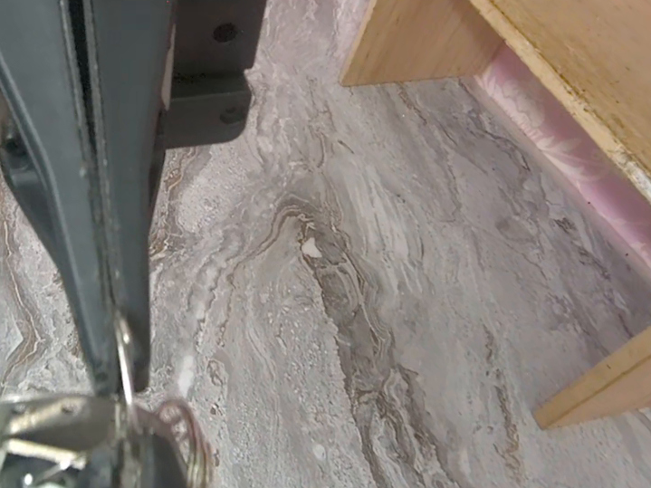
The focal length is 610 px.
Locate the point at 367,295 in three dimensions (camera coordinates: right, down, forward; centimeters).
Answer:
(3.0, 4.1, 63.0)

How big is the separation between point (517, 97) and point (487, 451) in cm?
43.1

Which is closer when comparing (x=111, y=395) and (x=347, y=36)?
(x=111, y=395)

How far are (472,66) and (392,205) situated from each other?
0.261m

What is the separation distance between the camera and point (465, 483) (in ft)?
1.855

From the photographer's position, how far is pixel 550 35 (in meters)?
0.553

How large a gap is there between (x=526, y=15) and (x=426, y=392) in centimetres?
30.7

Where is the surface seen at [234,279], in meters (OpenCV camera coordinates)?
(-0.087, 0.031, 0.589)

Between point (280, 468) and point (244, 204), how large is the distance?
23.5 centimetres

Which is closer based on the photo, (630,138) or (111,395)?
(111,395)

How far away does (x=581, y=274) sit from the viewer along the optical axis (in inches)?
28.74

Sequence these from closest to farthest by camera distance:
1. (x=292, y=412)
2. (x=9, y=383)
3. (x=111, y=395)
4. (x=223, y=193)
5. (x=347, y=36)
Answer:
(x=111, y=395)
(x=9, y=383)
(x=292, y=412)
(x=223, y=193)
(x=347, y=36)

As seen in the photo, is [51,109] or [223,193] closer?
[51,109]

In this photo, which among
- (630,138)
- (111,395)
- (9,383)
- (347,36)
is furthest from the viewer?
(347,36)

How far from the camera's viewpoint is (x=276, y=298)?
594 millimetres

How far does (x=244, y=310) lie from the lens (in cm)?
57.6

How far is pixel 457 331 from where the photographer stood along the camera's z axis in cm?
64.2

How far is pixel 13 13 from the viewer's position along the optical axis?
10.3 cm

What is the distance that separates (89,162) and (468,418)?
20.98 inches

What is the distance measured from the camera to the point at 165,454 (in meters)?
0.089

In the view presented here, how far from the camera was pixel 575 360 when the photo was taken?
667 millimetres

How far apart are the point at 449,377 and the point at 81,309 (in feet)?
1.763

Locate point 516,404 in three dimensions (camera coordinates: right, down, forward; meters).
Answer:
(0.144, 0.118, 0.622)
